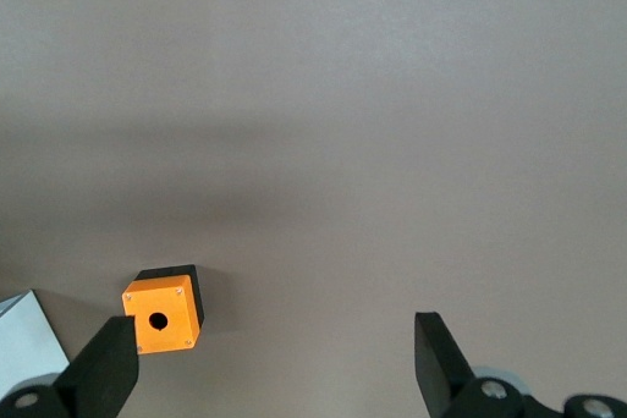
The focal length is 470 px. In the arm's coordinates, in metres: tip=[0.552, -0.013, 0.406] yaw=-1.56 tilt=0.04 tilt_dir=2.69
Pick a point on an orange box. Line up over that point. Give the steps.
Orange box: pixel (164, 296)
Spot straight below the gripper: (301, 145)
Offset right in the picture ≈ -0.157 m
Offset up in the picture ≈ -0.164 m
Picture right, in the arm's axes = (cos(yaw), sin(yaw)) = (cos(-1.56), sin(-1.56)) = (0.011, -1.000)
Picture up, in the arm's axes = (-sin(yaw), cos(yaw)) = (1.000, 0.011)
Move = offset right * picture right + offset up * picture up = -0.157 * (0.011, -1.000) + (-0.164) * (1.000, 0.011) = (-0.166, 0.155) m
New position = tip + move = (0.552, -0.013) + (-0.166, 0.155) = (0.386, 0.142) m
Distance to move = sqrt((-0.166)^2 + 0.155^2) = 0.227 m
Already lined up (within 0.02 m)? 0.227 >= 0.02, so no
